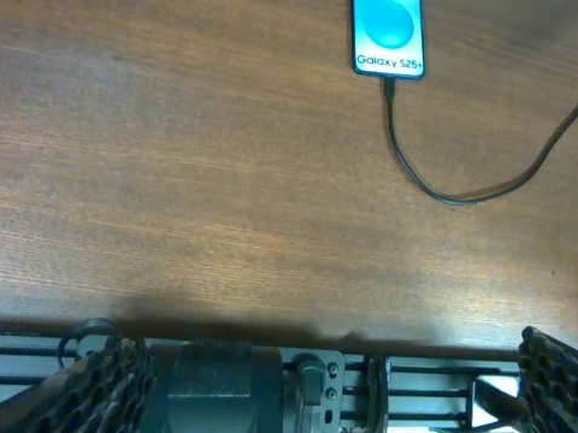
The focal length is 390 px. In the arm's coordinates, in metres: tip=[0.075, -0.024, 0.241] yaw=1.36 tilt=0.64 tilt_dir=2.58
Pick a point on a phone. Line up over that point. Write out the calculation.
Phone: pixel (388, 22)
Spot straight below the gripper: (264, 295)
Gap right in the picture ≈ 0.114 m
Gap up in the picture ≈ 0.274 m
Picture right, in the arm's axes = (cos(yaw), sin(yaw)) = (cos(1.36), sin(1.36)) = (0.209, 0.978)
Picture up, in the arm's axes = (-sin(yaw), cos(yaw)) = (-0.978, 0.209)
Move = gap right × picture right + gap up × picture up = 0.114 × (0.209, 0.978) + 0.274 × (-0.978, 0.209) = (-0.244, 0.169) m
New position = tip + move = (0.075, -0.024) + (-0.244, 0.169) = (-0.169, 0.145) m
Distance to move = √((-0.244)² + 0.169²) = 0.297 m
Lined up before the move (within 0.02 m)? 0.297 ≥ 0.02, so no
